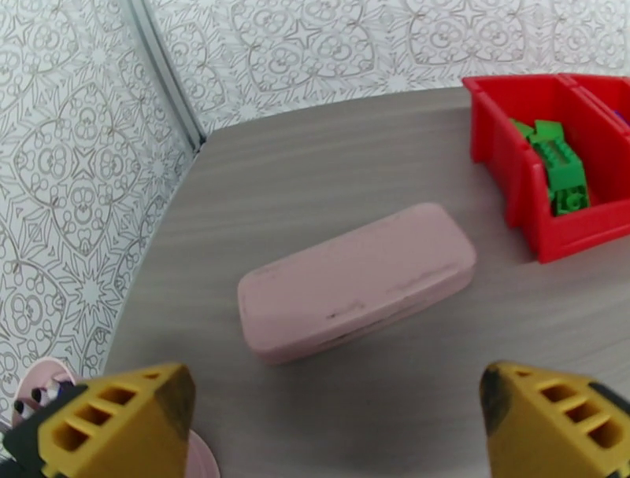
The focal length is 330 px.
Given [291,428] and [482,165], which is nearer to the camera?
[291,428]

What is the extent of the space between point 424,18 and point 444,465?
0.50 m

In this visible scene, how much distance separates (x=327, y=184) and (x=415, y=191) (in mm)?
89

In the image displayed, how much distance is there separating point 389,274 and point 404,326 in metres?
0.04

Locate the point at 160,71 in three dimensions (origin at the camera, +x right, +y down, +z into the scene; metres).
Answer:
(-0.274, -0.253, 0.427)

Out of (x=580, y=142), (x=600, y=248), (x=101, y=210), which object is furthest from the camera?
(x=101, y=210)

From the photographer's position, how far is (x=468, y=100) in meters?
0.39

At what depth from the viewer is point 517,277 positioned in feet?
0.69

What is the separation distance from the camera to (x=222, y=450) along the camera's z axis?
17.1 cm

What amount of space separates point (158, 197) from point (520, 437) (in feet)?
1.69

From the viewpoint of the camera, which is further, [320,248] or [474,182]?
[474,182]

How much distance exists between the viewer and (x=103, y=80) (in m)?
0.33

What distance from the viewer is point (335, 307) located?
7.81 inches

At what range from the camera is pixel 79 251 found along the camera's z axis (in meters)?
0.30

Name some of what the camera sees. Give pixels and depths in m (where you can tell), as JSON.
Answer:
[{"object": "green legos", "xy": [561, 169], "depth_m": 0.199}, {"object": "flat pink case", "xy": [358, 279], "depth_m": 0.208}, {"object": "bin", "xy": [512, 157]}]

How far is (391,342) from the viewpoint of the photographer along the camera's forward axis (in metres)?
0.20

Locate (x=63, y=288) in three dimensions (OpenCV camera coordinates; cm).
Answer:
(-29.7, 6.6, 26.3)

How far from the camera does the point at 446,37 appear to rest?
1.287 feet
